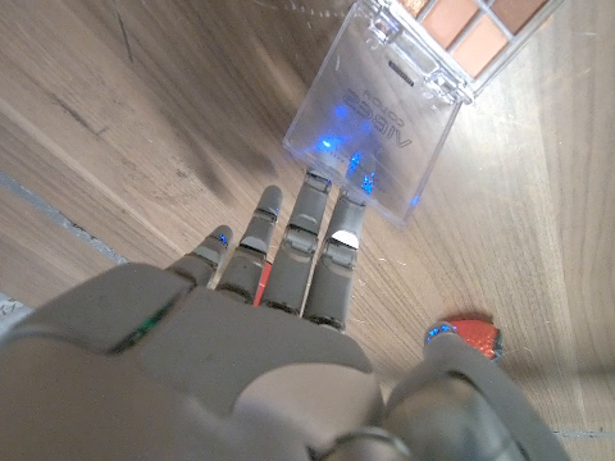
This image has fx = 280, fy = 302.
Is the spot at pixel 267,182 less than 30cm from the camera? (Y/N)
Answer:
Y
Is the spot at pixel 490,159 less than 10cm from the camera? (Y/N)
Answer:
N
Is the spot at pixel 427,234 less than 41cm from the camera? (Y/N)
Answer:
Y
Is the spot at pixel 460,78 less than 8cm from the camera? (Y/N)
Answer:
N
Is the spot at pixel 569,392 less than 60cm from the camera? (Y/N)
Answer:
Y
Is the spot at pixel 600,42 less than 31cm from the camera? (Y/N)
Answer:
Y
